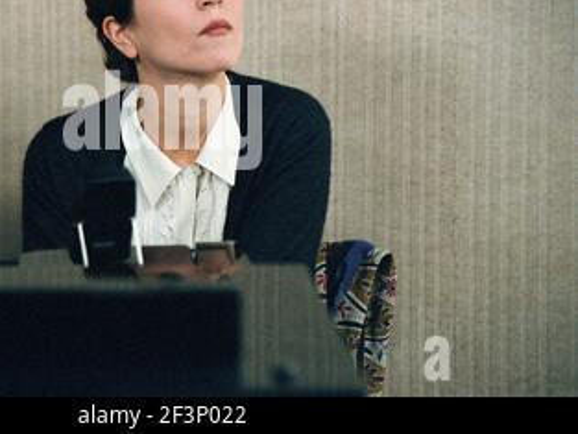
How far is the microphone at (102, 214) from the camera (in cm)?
241.0
